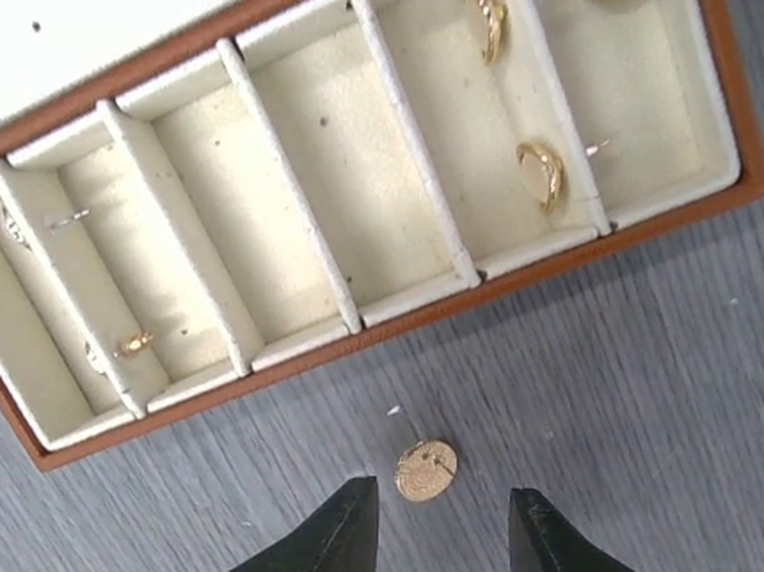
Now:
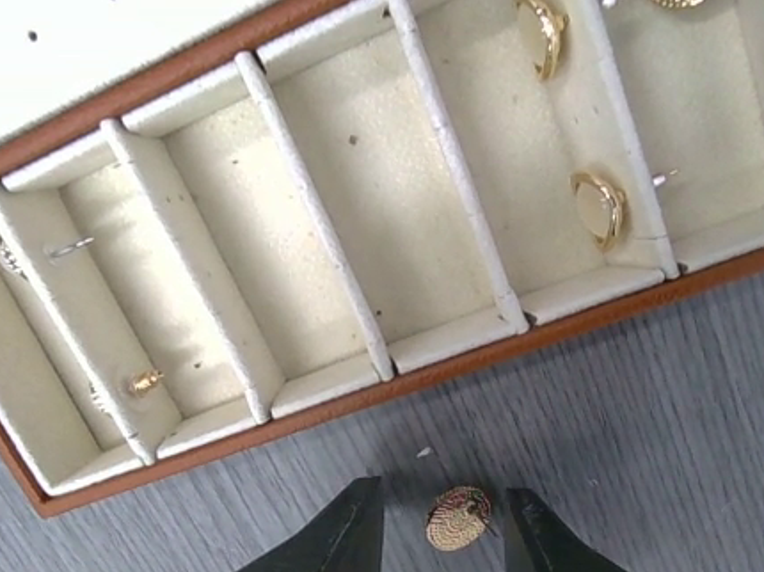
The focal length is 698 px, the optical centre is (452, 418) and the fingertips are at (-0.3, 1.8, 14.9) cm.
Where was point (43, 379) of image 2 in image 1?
[42, 346]
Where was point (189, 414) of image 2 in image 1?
[176, 378]
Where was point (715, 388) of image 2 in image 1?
[655, 343]
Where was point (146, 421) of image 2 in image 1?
[137, 380]
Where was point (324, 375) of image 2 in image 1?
[299, 336]
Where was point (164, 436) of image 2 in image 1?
[154, 394]
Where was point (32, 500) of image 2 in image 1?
[32, 455]
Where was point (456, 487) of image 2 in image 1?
[423, 441]
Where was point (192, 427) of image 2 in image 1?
[180, 386]
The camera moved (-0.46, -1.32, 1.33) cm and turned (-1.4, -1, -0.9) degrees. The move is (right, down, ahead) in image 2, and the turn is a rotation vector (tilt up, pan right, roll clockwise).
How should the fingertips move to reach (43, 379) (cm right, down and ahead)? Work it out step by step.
Match in image 1: (42, 346)
Lens distortion: small
Without the rotation = (42, 346) rotated by (1.4, 1, 0.9) degrees = (58, 323)
Shift in y = 323 − 379 = -56 px
Pixels from centre = 323 − 418 = -95 px
Depth = (focal length × move down − pixels from centre × move ahead) ÷ shift = (698 × (-1.32) − (-95) × 1.33) ÷ (-56) = (-921.36 − (-126.35)) ÷ (-56) = -795.01 ÷ (-56) = 14.2 cm
Right of the camera = (x − centre x) × depth ÷ focal length = (43 − 452) × 14.2 ÷ 698 = -8.3 cm
Down from the camera = (y − centre y) × depth ÷ focal length = (379 − 418) × 14.2 ÷ 698 = -0.8 cm
From the fingertips = (right, down, depth) − fingertips = (-8.3, -0.8, 14.2) − (-0.3, 1.8, 14.9) = (-8.0, -2.6, -0.7) cm
Between the fingers? no
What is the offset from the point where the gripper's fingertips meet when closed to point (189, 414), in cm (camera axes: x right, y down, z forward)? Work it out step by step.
Match in image 1: (176, 378)
Lens distortion: small
Without the rotation = (176, 378) rotated by (1.4, 1, 0.9) degrees = (190, 357)
Shift in y = 357 − 414 = -57 px
Pixels from centre = 357 − 418 = -61 px
Depth = (focal length × move down − pixels from centre × move ahead) ÷ shift = (698 × (-1.32) − (-61) × 1.33) ÷ (-57) = (-921.36 − (-81.13)) ÷ (-57) = -840.23 ÷ (-57) = 14.7 cm
Right of the camera = (x − centre x) × depth ÷ focal length = (189 − 452) × 14.7 ÷ 698 = -5.5 cm
Down from the camera = (y − centre y) × depth ÷ focal length = (414 − 418) × 14.7 ÷ 698 = -0.1 cm
From the fingertips = (right, down, depth) − fingertips = (-5.5, -0.1, 14.7) − (-0.3, 1.8, 14.9) = (-5.2, -1.9, -0.2) cm
Between the fingers? no
